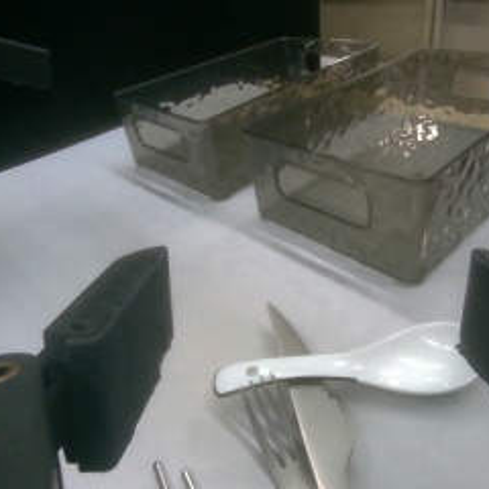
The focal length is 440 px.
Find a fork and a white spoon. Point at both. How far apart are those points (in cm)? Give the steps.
Fork: at (269, 408), depth ≈ 22.3 cm
White spoon: at (412, 363), depth ≈ 22.5 cm
Difference across the image ≈ 7.6 cm
Depth difference = 22.5 − 22.3 = 0.2 cm
Distance = √(difference across the image² + depth difference²) = √(7.6² + 0.2²) = 7.6 cm
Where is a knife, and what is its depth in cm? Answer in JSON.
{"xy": [316, 410], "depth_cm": 20.4}
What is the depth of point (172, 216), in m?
0.388
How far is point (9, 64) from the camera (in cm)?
29.3
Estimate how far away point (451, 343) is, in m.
0.226
